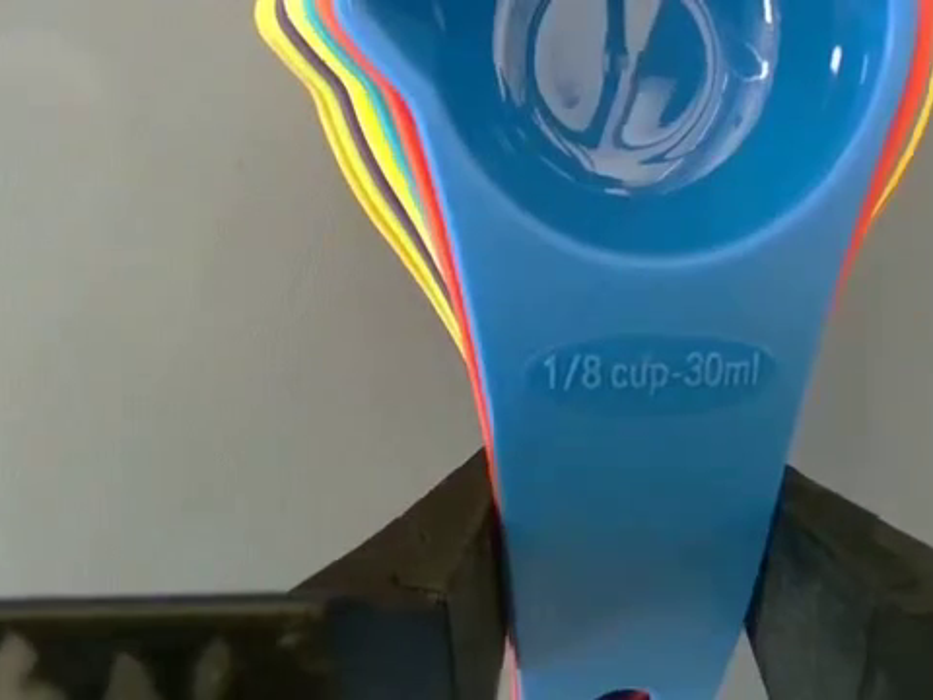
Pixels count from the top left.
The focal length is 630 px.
- With x increasing rightward, is the step dx from the image centre to the blue cup @ (644, 78) positive? Return JSON.
- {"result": "yes"}
- If the robot kept only the right half of the image, would the stacked handles @ (644, 485) still be visible? Return JSON.
- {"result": "yes"}
- To look directly at the stacked handles @ (644, 485), should a person facing the camera head-on turn left or right? Return JSON.
- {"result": "left"}
- If you covered the right half of this photo with your hand, would most of the blue cup @ (644, 78) still be visible? Return JSON.
- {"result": "no"}
